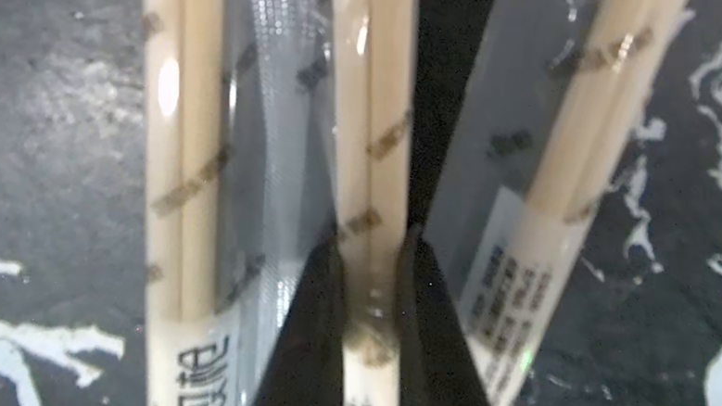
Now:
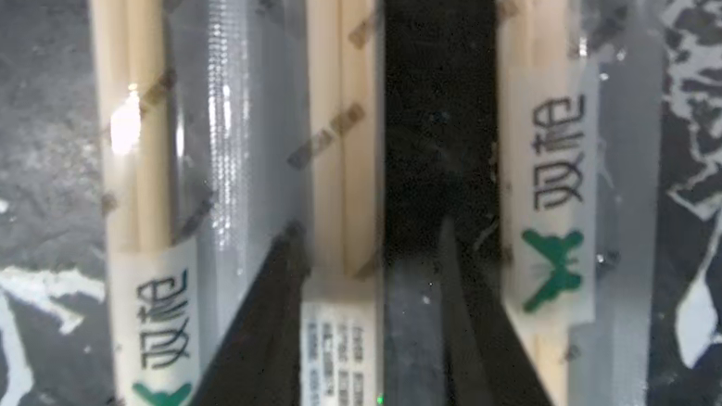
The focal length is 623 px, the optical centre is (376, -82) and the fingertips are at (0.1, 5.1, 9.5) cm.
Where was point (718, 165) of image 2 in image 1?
out of view
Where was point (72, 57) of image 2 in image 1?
[90, 126]
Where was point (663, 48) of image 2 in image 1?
[715, 126]
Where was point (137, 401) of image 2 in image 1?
out of view
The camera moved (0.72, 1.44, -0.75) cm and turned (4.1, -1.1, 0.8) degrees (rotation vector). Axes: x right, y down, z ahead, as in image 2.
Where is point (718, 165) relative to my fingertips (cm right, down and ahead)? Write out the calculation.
Match in image 1: out of view, so can't triangulate
Depth ≈ 9.4 cm
Right of the camera ≈ 5.2 cm
Down from the camera ≈ 3.5 cm
Offset = (right, down, depth) - fingertips = (5.2, 3.5, 9.4) - (0.1, 5.1, 9.5) = (5.1, -1.6, -0.1) cm
Between the fingers? no
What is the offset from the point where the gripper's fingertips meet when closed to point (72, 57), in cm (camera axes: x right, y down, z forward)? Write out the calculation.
Match in image 1: (90, 126)
Lens distortion: small
Without the rotation = (90, 126) rotated by (-4.1, 1.1, -0.8) degrees = (100, 179)
Disparity in y = 179 - 57 = 122 px
Pixels from centre = 179 - (-82) = 261 px
Depth = (focal length · move down - pixels from centre · move ahead) / disparity = (623 · 1.44 - 261 · (-0.75)) / 122 = (897.12 - (-195.75)) / 122 = 1092.87 / 122 = 9.0 cm
Right of the camera = (x - centre x) · depth / focal length = (72 - 376) · 9.0 / 623 = -4.4 cm
Down from the camera = (y - centre y) · depth / focal length = (57 - (-82)) · 9.0 / 623 = 2.0 cm
Offset = (right, down, depth) - fingertips = (-4.4, 2.0, 9.0) - (0.1, 5.1, 9.5) = (-4.5, -3.1, -0.5) cm
Between the fingers? no
